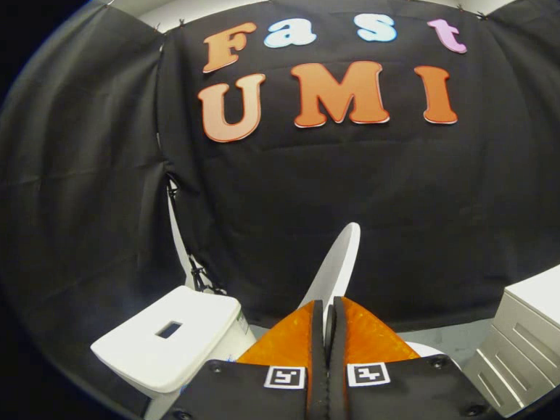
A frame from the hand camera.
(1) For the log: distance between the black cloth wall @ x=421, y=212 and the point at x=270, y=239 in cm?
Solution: Roughly 67.3 centimeters.
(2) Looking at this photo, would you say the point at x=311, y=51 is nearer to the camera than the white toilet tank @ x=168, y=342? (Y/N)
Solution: N
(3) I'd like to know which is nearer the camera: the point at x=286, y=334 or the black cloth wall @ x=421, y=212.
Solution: Looks like the point at x=286, y=334.
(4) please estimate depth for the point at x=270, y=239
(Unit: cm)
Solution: Roughly 107.1 centimeters from the viewpoint.
